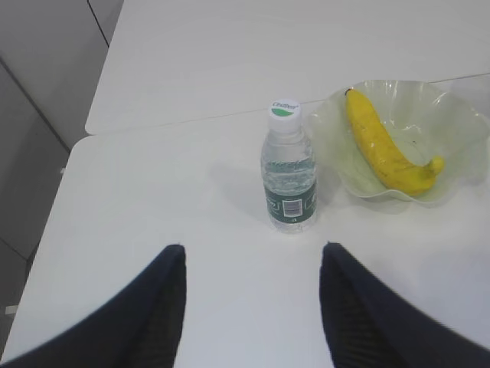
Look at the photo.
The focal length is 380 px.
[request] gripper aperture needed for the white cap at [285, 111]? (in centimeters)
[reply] 2.8
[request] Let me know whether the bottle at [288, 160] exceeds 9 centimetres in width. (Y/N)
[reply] N
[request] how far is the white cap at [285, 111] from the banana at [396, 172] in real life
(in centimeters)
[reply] 18.3
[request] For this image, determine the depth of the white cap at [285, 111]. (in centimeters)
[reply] 33.1
